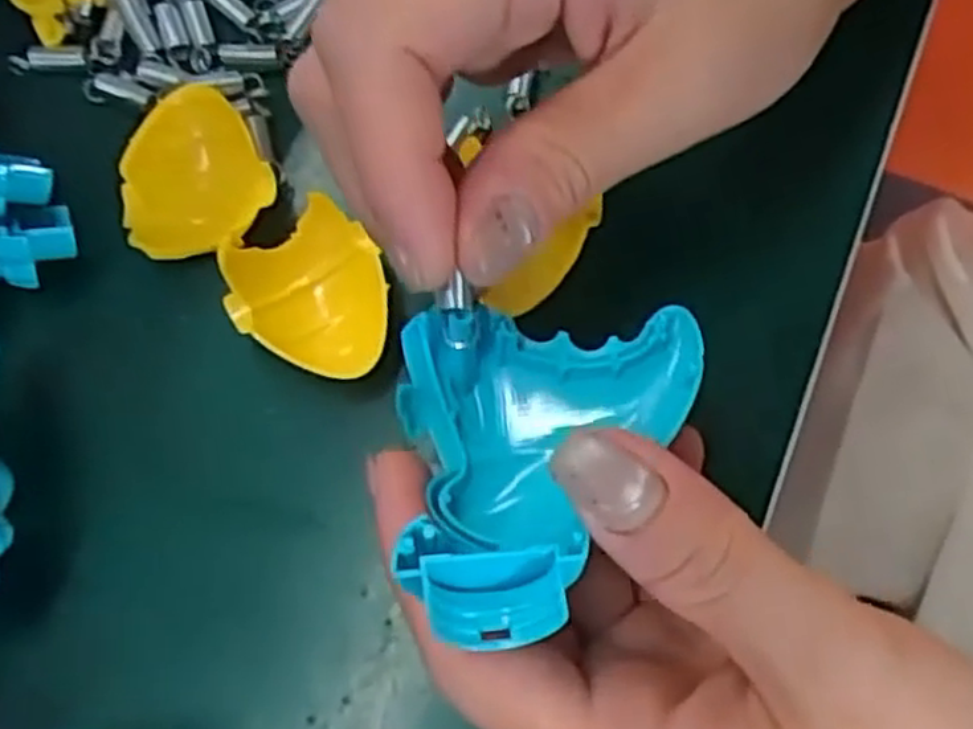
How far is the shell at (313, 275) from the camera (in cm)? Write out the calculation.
Opposite edges: (316, 193), (316, 375)
Physical size ≈ 4.6 cm
Size in the image = 375 - 193 = 182 px
Focal length ≈ 940 px
Distance from the camera = focal length × physical size / size in the image = 940 × 4.6 / 182 = 23.8 cm
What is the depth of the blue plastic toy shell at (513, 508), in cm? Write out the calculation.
Opposite edges: (478, 302), (478, 651)
Physical size ≈ 6.4 cm
Size in the image = 651 - 302 = 349 px
Distance from the camera = focal length × physical size / size in the image = 940 × 6.4 / 349 = 17.2 cm
